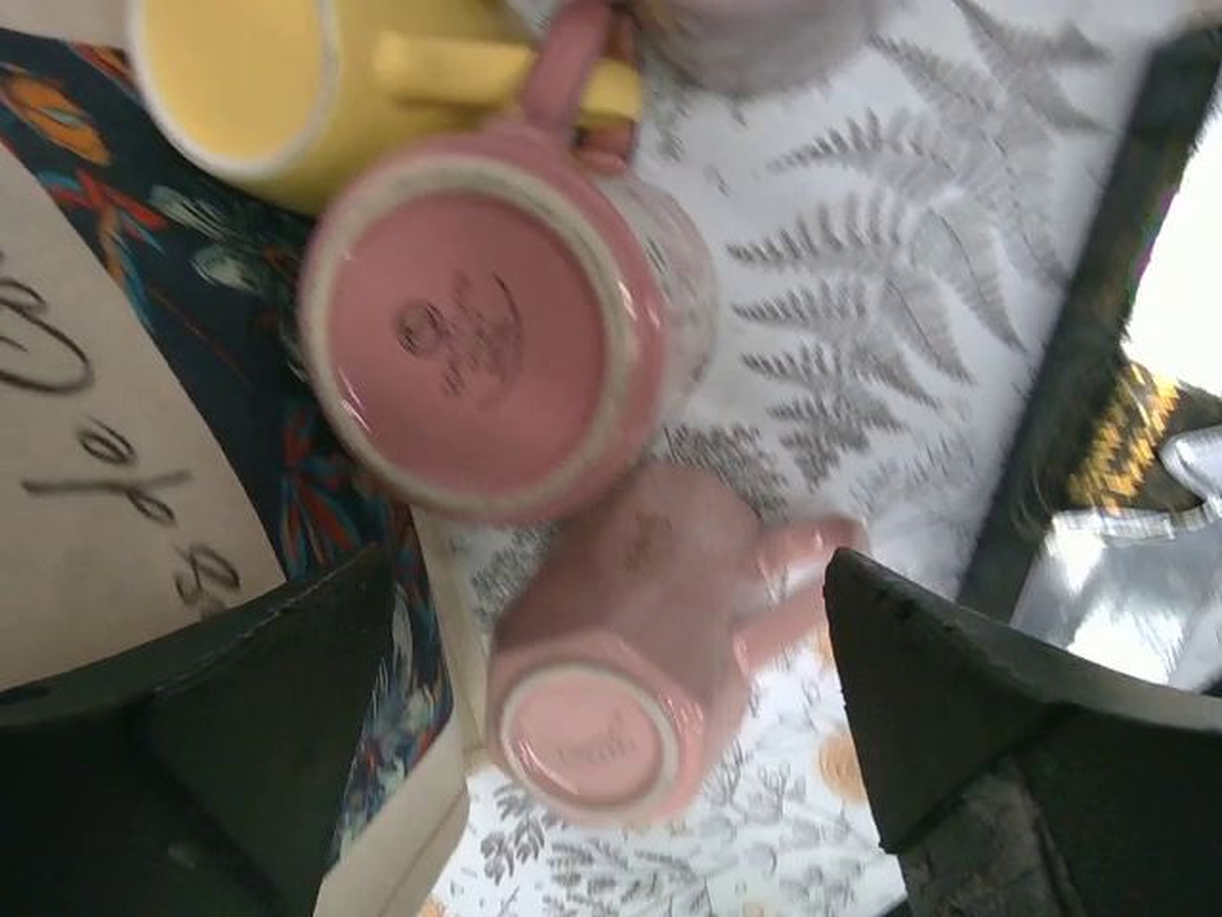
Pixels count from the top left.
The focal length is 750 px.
If the image were flipped only top to bottom, which side of the yellow mug near (x=281, y=96) would the pink mug near (x=663, y=593) be on, left or right? Answer: Right
After a left-right flip of the image, is the yellow mug near (x=281, y=96) to the right or left of the pink mug near (x=663, y=593)? Answer: Right
If your eyes travel up the frame, which of the pink mug near (x=663, y=593) or the yellow mug near (x=281, y=96) is the final one they meet? Answer: The yellow mug
